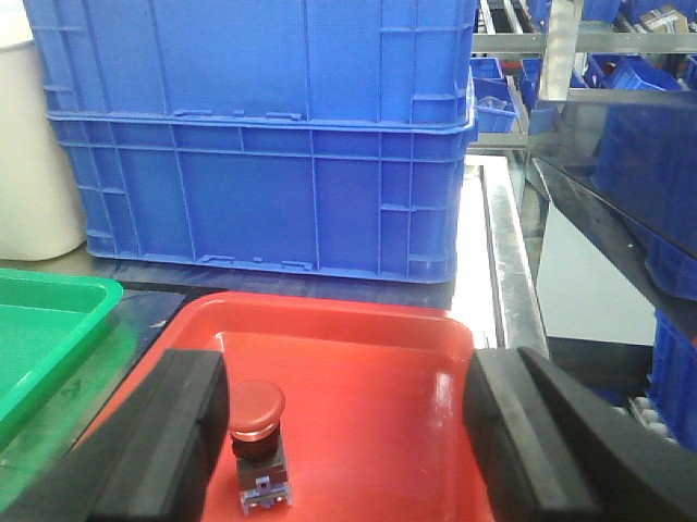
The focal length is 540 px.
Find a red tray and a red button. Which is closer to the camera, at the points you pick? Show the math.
Red tray: pixel (368, 374), depth ≈ 43.7 cm
Red button: pixel (257, 401), depth ≈ 31.0 cm
Compare the depths: 31.0 < 43.7
Closer to the camera: red button
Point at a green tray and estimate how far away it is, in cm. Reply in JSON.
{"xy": [51, 314], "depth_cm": 51.8}
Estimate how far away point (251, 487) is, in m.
0.319
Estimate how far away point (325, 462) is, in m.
0.364
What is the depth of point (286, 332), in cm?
47.8
